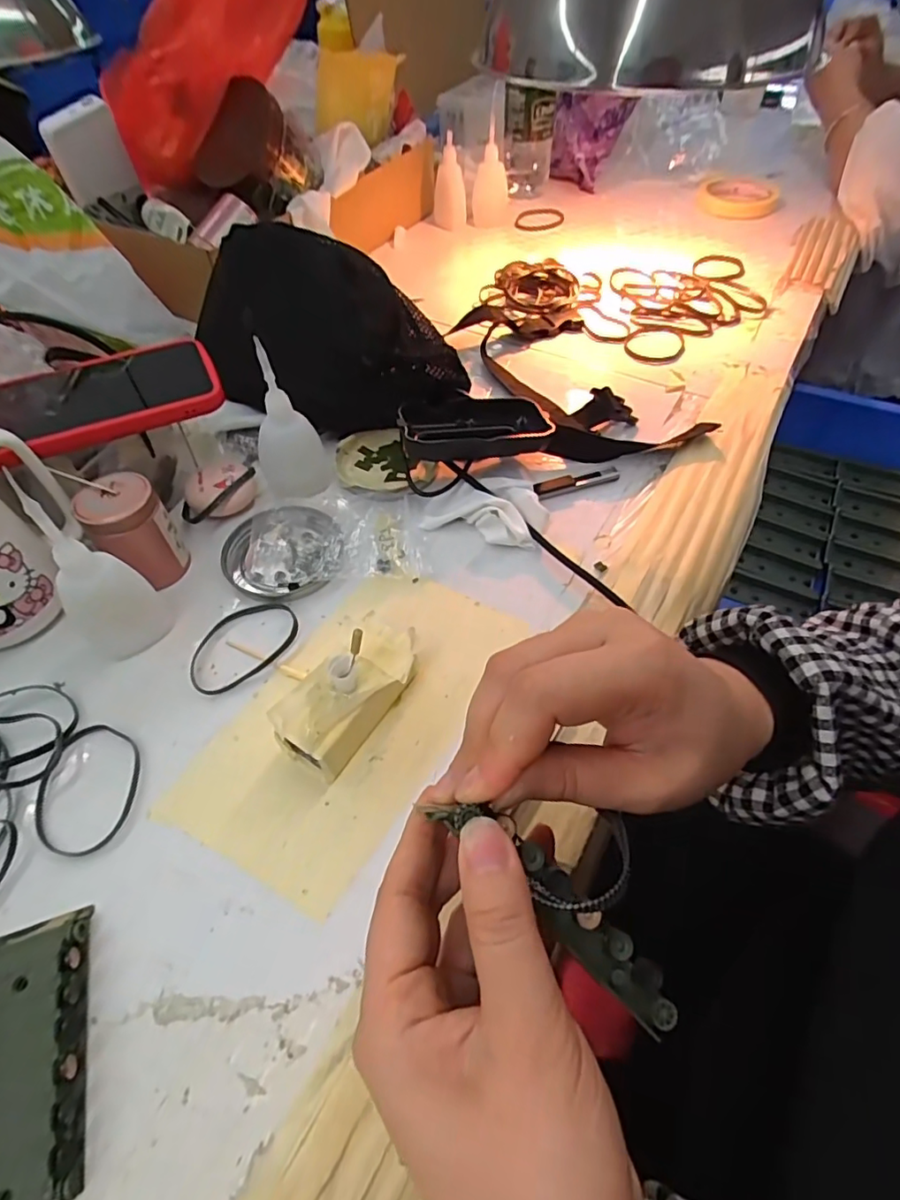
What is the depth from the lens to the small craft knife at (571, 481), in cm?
41.7
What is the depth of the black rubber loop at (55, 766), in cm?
28.9
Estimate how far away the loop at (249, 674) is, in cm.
34.0
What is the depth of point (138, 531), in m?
0.332
